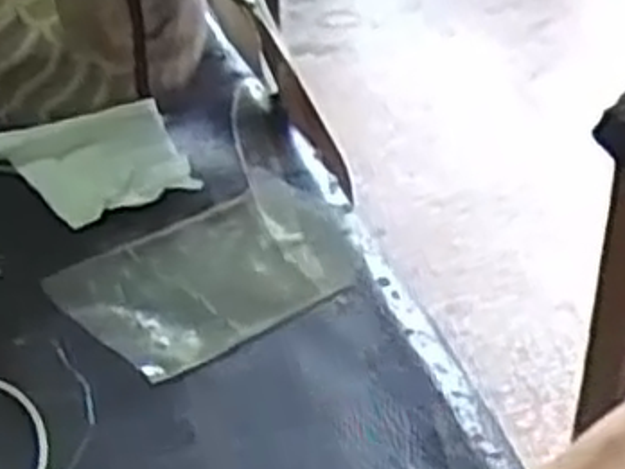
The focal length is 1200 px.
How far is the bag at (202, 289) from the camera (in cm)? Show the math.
Opposite edges: (90, 335), (337, 207)
Physical size ≈ 10.4 cm
Size in pixels = √((337 - 90)² + (335 - 207)²) = 278 px
Distance from the camera = focal length · physical size / size in pixels = 1200 · 10.4 / 278 = 44.9 cm
